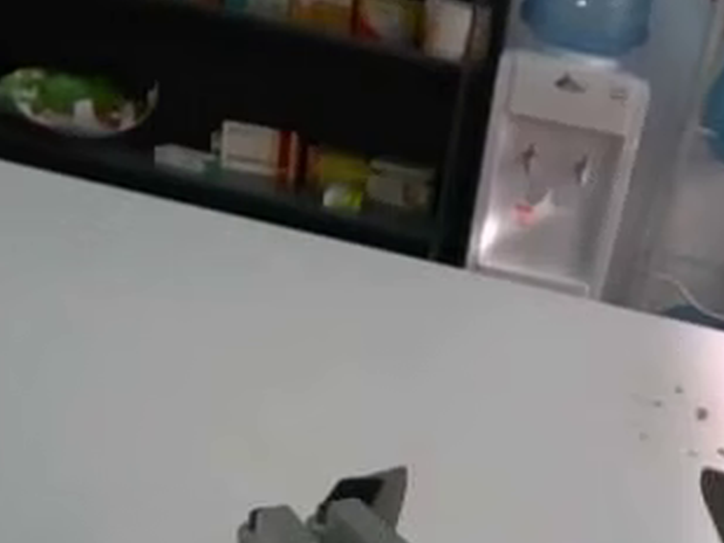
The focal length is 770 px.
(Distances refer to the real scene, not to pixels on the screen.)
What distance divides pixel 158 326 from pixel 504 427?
22.3 cm

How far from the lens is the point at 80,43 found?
2.139 m

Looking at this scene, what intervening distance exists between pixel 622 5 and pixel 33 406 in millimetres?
1357

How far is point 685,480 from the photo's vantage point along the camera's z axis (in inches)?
15.56

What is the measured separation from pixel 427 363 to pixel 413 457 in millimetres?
101

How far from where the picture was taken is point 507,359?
50.8 cm

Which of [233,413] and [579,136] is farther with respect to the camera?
[579,136]

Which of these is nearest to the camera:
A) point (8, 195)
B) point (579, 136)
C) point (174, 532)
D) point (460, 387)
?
point (174, 532)

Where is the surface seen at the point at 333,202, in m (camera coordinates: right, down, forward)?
(-0.054, -0.154, 1.793)

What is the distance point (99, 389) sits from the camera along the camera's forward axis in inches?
17.18

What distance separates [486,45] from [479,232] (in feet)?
1.336

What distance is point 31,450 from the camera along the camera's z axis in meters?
0.385

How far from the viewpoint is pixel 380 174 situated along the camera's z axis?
1898 millimetres

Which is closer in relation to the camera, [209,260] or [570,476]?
[570,476]

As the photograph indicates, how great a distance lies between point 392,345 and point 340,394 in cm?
7.2

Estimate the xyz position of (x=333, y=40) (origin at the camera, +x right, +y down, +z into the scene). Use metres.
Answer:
(-0.050, -0.487, 1.691)

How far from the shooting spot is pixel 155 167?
1.917 meters

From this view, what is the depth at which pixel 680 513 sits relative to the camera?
1.212 ft

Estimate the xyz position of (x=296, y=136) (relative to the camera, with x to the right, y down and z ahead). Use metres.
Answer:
(-0.150, -0.331, 1.984)

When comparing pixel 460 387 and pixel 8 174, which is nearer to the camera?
pixel 460 387

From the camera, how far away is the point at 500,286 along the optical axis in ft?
2.052

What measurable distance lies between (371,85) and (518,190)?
21.45 inches

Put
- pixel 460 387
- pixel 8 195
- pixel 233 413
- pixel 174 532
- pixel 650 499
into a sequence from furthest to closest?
pixel 8 195 → pixel 460 387 → pixel 233 413 → pixel 650 499 → pixel 174 532
